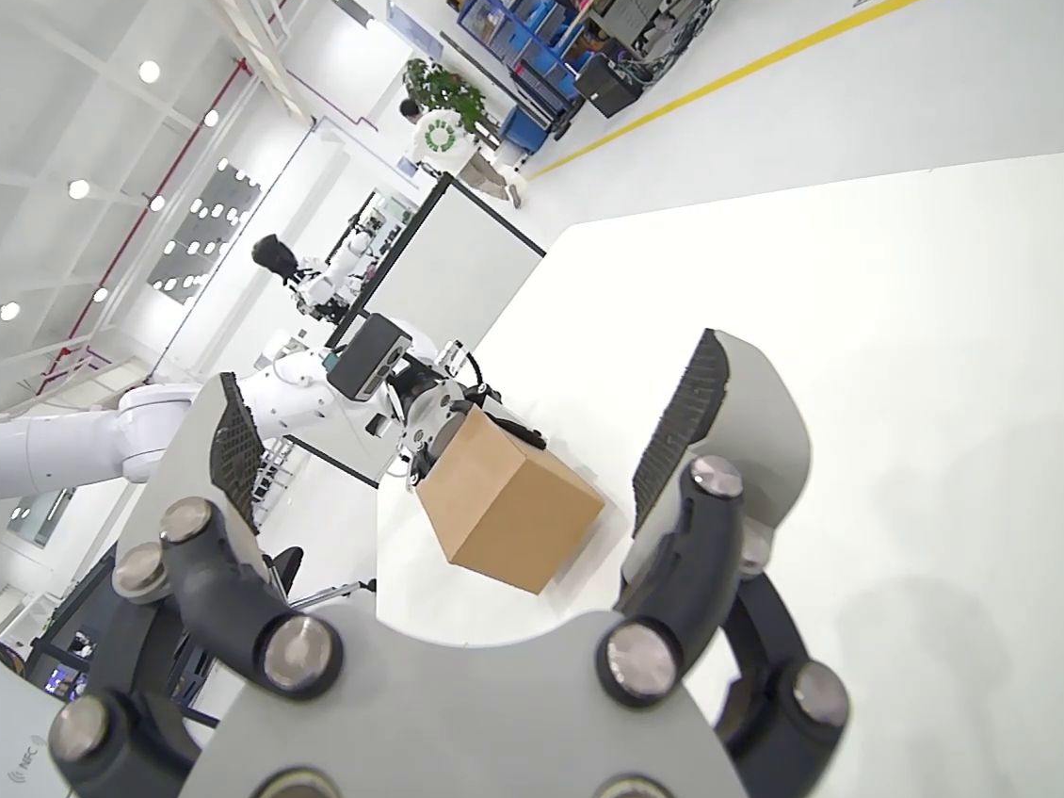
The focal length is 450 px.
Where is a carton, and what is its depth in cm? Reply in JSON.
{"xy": [507, 516], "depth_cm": 27.7}
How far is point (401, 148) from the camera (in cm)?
532.4
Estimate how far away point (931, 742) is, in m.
0.13
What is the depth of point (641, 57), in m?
3.17
